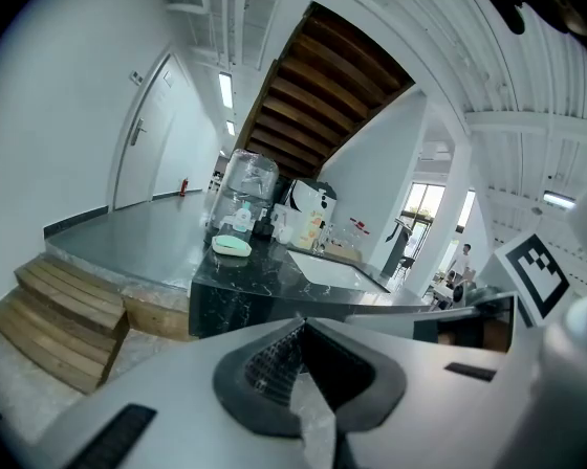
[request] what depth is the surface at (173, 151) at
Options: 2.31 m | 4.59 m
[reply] 2.31 m
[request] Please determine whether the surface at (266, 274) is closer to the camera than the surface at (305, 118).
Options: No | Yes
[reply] Yes
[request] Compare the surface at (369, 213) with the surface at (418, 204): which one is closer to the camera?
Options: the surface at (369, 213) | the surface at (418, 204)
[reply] the surface at (369, 213)
